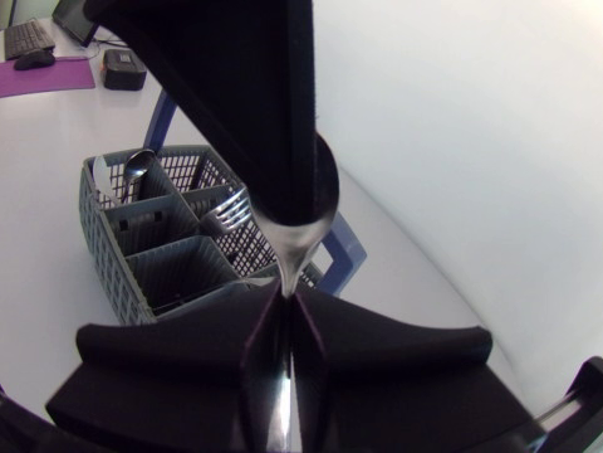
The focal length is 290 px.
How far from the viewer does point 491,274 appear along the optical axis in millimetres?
572

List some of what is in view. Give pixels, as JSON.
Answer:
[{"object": "spoon", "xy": [294, 259]}]

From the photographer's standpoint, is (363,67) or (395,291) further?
(363,67)

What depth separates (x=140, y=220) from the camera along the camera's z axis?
0.23 m

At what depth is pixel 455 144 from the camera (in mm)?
571

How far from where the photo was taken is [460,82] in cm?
52.2

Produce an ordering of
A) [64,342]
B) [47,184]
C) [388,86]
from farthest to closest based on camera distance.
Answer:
[388,86] > [47,184] > [64,342]

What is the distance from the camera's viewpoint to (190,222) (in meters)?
0.23

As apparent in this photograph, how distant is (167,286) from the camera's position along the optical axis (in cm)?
24.0

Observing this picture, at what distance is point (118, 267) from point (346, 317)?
7.13 inches

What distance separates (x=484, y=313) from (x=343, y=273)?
0.67 metres

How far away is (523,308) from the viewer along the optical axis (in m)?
0.52

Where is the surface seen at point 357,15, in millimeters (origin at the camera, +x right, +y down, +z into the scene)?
(162, -574, 619)

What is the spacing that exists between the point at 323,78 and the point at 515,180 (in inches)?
22.69

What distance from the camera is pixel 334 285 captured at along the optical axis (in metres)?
0.15

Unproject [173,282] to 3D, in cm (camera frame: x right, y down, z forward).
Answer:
(-11.7, 5.3, 24.3)

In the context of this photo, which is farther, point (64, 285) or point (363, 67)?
point (363, 67)

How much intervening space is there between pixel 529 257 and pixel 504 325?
187 mm
